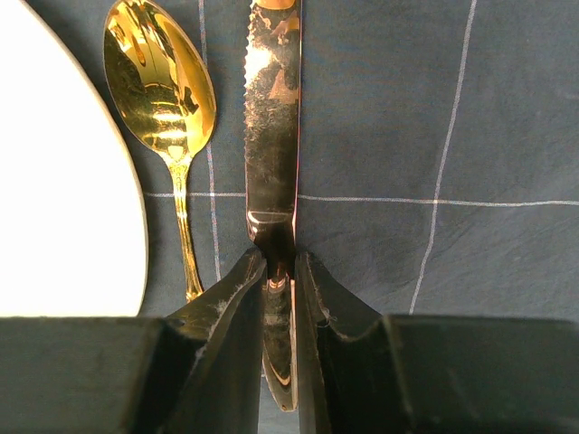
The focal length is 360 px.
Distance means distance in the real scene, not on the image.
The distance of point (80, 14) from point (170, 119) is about 5 centimeters.
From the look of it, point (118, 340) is 3 centimeters from the camera.
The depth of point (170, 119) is 12 centimeters.
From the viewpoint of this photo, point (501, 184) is 13 centimeters away.
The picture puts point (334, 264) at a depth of 15 centimeters.
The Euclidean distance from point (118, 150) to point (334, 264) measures 9 centimeters.
